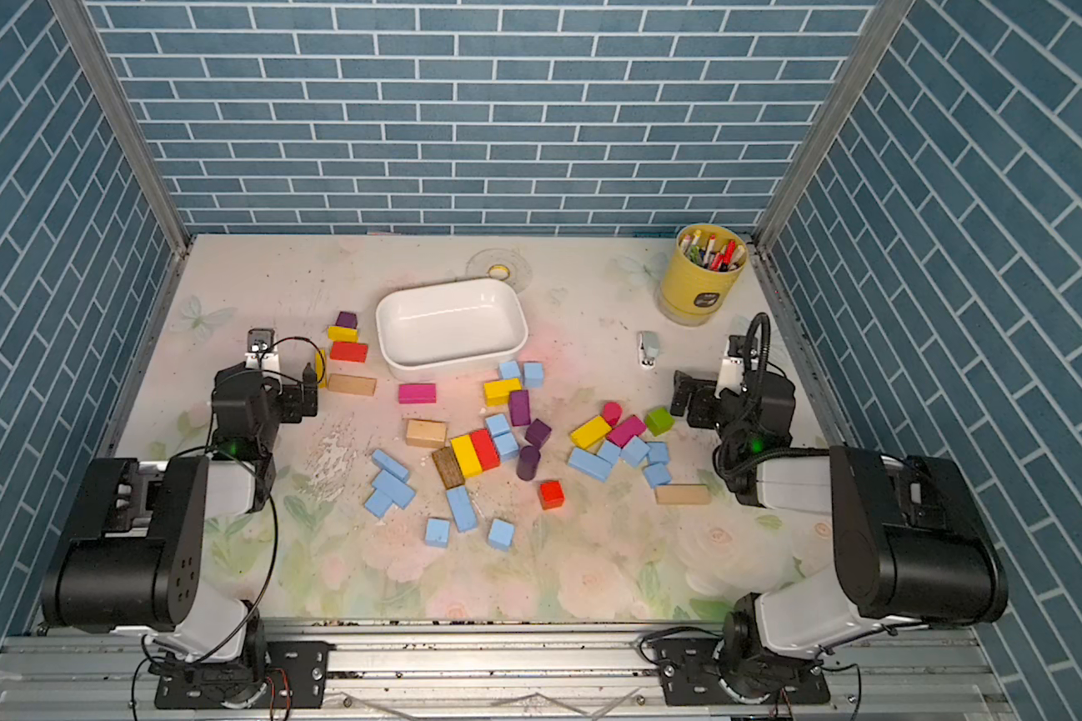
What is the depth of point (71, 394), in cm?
91.6
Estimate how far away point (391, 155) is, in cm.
112.1
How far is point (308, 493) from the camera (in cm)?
90.5
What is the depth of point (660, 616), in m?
0.802
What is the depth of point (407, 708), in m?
0.740
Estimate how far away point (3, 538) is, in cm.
77.6
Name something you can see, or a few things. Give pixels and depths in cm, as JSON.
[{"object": "dark wood block", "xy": [448, 466], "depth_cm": 91.7}, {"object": "red cube block", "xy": [551, 493], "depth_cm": 90.6}, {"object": "blue cube", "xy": [503, 534], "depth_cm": 84.1}, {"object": "blue long block", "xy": [465, 515], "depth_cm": 87.5}, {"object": "natural wood plank block", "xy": [669, 495], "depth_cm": 90.2}, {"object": "small grey clip", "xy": [649, 347], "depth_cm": 102.9}]
